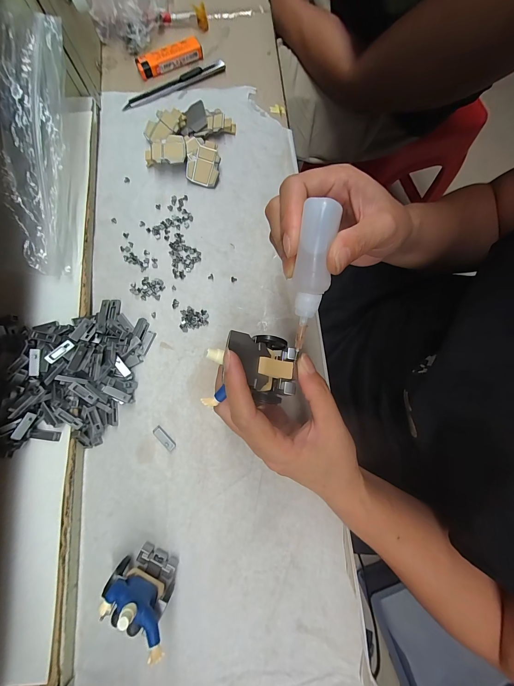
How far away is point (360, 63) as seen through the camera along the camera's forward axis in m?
0.37

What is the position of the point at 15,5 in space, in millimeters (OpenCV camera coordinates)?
(-204, -285, 233)

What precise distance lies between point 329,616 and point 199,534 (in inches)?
4.93

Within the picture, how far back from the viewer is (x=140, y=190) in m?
0.30

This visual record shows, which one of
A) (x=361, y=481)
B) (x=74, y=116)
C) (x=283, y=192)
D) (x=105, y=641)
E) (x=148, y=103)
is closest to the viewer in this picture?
(x=283, y=192)

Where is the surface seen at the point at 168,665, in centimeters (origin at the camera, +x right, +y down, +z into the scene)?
(-7.0, 25.3, 21.6)

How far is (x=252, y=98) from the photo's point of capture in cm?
32.4

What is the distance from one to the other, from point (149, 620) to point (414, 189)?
1.16 m

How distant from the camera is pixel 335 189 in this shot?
0.17 meters

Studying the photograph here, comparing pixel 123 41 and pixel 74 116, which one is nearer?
pixel 74 116

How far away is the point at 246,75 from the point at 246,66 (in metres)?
0.01

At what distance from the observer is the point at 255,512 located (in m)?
0.24

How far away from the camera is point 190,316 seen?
0.27m

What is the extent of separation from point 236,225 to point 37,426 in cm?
26.5

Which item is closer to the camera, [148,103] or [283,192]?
[283,192]

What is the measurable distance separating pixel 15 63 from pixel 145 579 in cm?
42.0

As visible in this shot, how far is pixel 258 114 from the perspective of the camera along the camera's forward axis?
0.32 metres

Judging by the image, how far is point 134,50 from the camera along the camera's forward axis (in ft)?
1.10

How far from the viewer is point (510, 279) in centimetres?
19.0

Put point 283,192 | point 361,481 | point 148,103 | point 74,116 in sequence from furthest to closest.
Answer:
point 148,103 → point 74,116 → point 361,481 → point 283,192

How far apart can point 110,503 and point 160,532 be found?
0.164ft

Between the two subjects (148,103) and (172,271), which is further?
(148,103)

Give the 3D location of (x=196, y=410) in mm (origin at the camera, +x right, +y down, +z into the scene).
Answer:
(-57, 63, 258)
